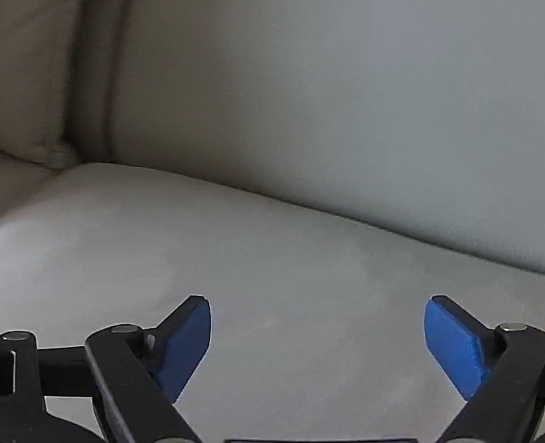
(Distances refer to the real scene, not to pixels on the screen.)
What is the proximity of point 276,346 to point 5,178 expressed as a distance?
33.9 centimetres

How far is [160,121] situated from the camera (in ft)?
1.606

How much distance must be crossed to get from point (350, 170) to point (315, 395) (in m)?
0.212

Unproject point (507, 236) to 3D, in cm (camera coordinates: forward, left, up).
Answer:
(36.2, -18.3, -1.4)

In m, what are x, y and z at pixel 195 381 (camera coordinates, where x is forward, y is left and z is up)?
(0.263, 0.043, -0.088)

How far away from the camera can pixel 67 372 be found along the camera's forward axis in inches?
3.71

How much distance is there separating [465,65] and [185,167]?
0.276 metres

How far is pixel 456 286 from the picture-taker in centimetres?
31.2

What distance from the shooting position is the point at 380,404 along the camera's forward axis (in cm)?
24.7

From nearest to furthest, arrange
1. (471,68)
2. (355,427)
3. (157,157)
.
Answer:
(355,427)
(471,68)
(157,157)

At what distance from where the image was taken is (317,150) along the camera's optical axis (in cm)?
42.1

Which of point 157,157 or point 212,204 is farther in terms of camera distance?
point 157,157

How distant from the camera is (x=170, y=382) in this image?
0.109 m

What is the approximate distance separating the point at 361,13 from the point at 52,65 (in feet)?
1.008

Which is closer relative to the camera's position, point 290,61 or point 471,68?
point 471,68

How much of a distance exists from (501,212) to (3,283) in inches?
14.88

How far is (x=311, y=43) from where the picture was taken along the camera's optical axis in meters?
0.402

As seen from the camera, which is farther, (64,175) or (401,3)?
(64,175)

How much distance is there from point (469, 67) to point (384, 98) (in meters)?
0.073

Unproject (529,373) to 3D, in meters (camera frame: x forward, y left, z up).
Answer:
(0.078, -0.045, -0.028)

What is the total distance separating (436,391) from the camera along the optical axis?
0.822 feet

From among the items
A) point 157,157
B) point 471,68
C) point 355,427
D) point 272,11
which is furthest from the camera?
point 157,157

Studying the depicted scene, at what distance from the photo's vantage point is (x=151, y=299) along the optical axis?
12.28 inches
